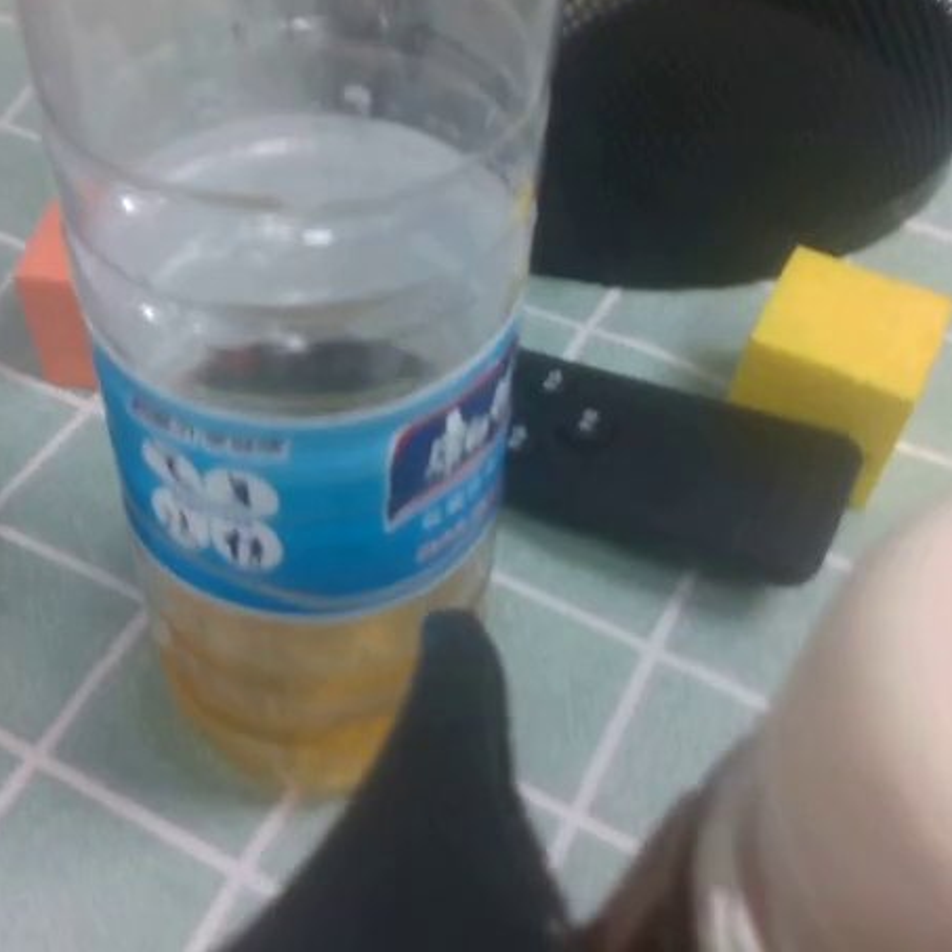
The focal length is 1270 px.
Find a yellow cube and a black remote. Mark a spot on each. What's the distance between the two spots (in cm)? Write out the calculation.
Yellow cube: pixel (839, 358), depth ≈ 27.9 cm
Black remote: pixel (732, 490), depth ≈ 27.7 cm
Offset across the image ≈ 3.7 cm
Depth offset = 27.9 - 27.7 = 0.2 cm
Total distance = √(offset across the image² + depth offset²) = √(3.7² + 0.2²) = 3.7 cm
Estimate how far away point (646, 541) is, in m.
0.28
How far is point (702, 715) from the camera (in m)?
0.27
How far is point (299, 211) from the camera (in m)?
0.15
